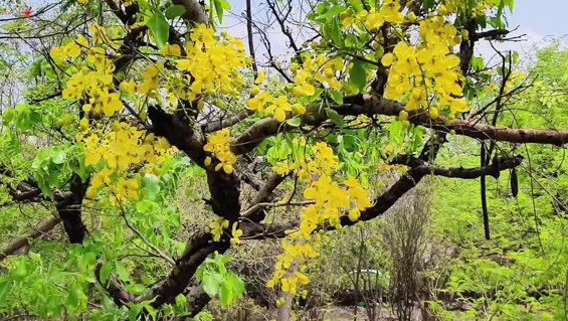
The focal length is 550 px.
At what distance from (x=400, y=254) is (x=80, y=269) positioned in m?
6.98

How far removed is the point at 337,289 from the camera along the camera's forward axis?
9425mm

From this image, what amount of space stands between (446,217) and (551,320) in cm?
408

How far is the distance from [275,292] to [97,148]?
17.7 feet

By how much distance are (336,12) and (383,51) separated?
0.11 metres

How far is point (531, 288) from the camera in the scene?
4755 mm

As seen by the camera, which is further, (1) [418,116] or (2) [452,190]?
(2) [452,190]

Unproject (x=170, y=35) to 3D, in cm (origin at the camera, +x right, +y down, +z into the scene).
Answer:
(-24, -27, 116)

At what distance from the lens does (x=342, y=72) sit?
3.42ft

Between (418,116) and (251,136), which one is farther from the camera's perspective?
(251,136)

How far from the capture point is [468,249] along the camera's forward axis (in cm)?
637

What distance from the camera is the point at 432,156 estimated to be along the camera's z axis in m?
1.39

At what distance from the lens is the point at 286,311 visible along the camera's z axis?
4450 mm

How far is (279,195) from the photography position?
4529mm

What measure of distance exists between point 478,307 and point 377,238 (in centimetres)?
428

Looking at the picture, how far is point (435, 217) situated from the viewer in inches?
334

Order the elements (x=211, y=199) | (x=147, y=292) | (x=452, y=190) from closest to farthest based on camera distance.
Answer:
(x=211, y=199) → (x=147, y=292) → (x=452, y=190)

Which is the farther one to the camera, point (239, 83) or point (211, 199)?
point (211, 199)

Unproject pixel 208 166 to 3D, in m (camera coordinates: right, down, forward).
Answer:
(-0.19, 0.02, 1.39)

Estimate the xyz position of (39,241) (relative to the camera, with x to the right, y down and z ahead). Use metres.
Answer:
(-1.34, 0.44, 2.97)

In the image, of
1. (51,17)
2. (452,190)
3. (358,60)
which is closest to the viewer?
(358,60)

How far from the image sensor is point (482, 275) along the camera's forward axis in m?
5.32

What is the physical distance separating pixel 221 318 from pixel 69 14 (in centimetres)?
551
